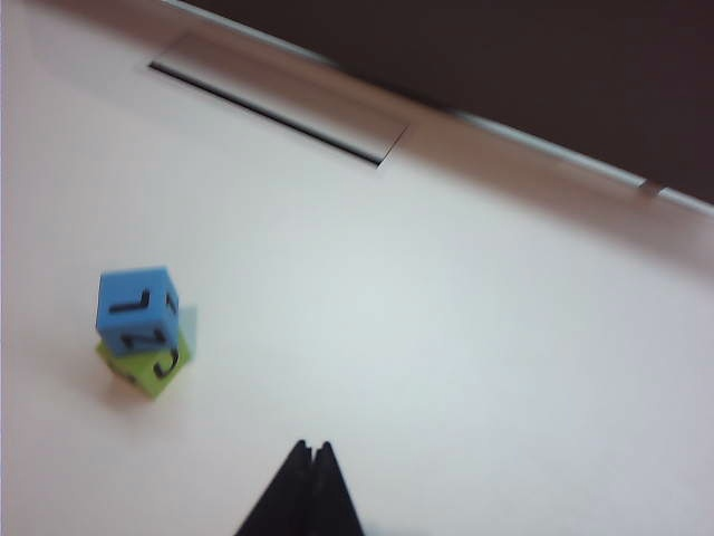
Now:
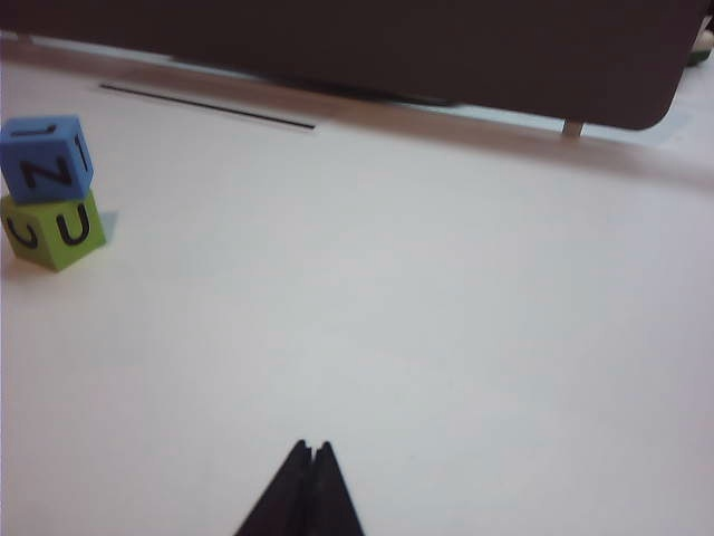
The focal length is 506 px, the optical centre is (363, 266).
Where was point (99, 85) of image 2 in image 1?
[149, 64]
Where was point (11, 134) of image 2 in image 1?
[109, 310]
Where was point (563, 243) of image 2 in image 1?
[617, 387]
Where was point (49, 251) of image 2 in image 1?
[146, 388]
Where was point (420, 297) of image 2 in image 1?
[475, 459]
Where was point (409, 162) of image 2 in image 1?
[477, 235]
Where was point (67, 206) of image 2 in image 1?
[161, 355]
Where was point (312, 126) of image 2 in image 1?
[379, 161]
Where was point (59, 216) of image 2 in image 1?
[155, 364]
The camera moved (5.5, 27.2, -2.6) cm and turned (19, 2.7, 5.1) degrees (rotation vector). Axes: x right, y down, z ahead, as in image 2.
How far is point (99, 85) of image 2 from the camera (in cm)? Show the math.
Same point in image 1: (149, 64)
Lens distortion: small
Corrected for the turn = (149, 64) rotated by (-19, -2.7, -5.1) degrees = (126, 259)
Disparity in y = 259 - 85 = 174 px
Pixels from centre = 259 - 266 = -7 px
Depth = (focal length * move down - pixels from centre * move ahead) / disparity = (506 * 27.2 - (-7) * (-2.6)) / 174 = (13763.2 - 18.2) / 174 = 13745 / 174 = 79.0 cm
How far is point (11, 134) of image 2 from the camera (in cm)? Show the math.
Same point in image 1: (109, 310)
Lens distortion: small
Corrected for the turn = (109, 310) rotated by (-19, -2.7, -5.1) degrees = (64, 522)
Disparity in y = 522 - 134 = 388 px
Pixels from centre = 522 - 266 = 256 px
Depth = (focal length * move down - pixels from centre * move ahead) / disparity = (506 * 27.2 - 256 * (-2.6)) / 388 = (13763.2 - (-665.6)) / 388 = 14428.8 / 388 = 37.2 cm
